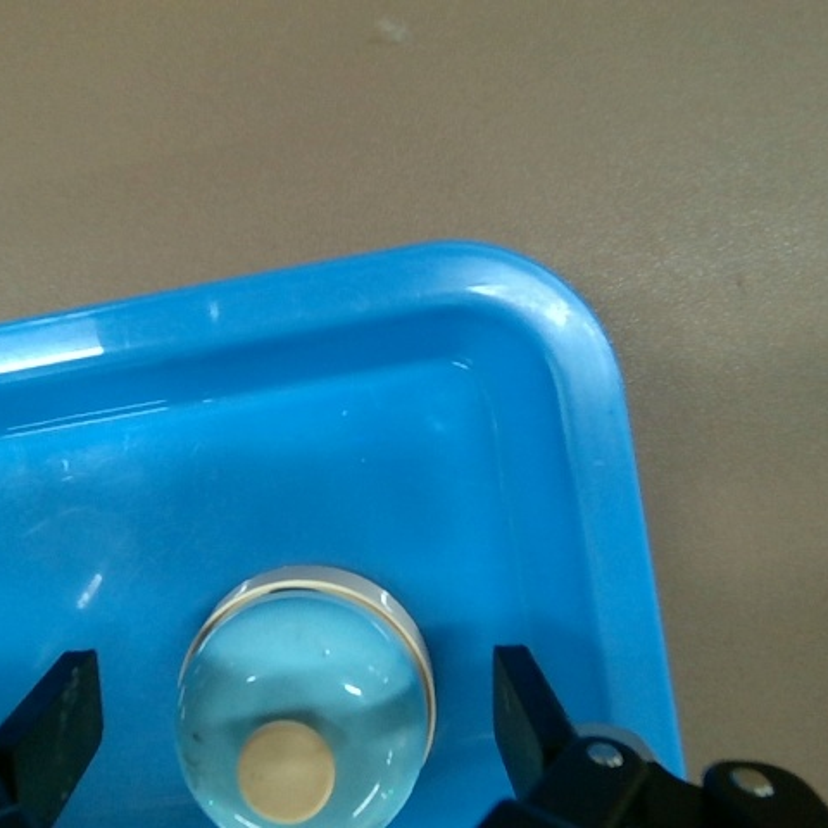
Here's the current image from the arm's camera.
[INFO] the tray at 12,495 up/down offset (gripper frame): 0.04 m up
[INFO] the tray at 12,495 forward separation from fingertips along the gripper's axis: 0.02 m
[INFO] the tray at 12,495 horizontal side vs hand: left
